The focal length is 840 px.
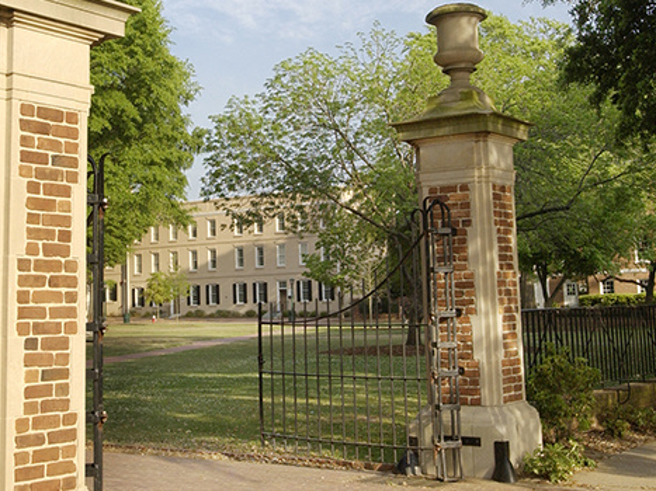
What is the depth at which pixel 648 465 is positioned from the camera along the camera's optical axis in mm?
8053

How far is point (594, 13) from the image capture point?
1372 cm

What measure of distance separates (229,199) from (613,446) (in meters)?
13.8

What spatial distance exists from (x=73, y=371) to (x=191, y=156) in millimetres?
22831

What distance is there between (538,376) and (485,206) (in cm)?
208

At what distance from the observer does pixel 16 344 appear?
4.12 metres

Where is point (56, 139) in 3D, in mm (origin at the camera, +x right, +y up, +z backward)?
(-1430, 560, -4362)

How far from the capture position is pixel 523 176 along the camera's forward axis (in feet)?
63.2

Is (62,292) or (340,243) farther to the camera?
(340,243)

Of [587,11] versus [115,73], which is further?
[115,73]

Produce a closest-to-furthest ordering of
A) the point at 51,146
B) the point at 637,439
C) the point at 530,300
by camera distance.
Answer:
the point at 51,146 < the point at 637,439 < the point at 530,300

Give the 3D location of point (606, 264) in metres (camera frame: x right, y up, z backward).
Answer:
(10.38, -0.71, -32.60)

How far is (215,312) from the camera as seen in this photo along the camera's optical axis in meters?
69.4

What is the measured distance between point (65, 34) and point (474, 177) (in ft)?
13.6

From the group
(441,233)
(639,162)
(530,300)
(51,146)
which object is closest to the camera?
(51,146)

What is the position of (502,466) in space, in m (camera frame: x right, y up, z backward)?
(1.46, -1.86, -7.25)

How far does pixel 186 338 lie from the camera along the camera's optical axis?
33.5 metres

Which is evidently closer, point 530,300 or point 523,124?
point 523,124

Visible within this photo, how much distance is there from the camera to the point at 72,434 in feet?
14.4

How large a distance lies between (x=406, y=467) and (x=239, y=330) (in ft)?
116

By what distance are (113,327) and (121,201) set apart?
26.6 m

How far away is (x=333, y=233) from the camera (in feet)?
69.8

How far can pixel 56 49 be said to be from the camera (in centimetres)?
442
